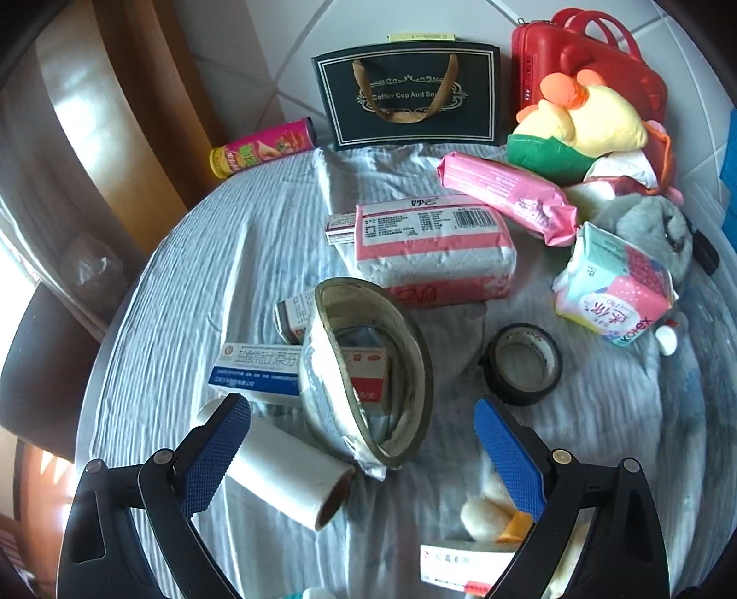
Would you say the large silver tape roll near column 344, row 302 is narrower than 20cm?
yes
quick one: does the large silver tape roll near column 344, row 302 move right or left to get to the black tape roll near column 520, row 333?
right
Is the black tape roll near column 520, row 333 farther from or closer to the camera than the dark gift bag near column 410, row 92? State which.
closer
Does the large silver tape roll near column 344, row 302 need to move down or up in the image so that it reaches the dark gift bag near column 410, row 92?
up
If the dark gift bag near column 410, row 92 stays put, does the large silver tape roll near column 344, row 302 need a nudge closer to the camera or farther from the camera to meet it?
farther
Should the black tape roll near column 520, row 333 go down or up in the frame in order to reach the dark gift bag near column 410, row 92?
up
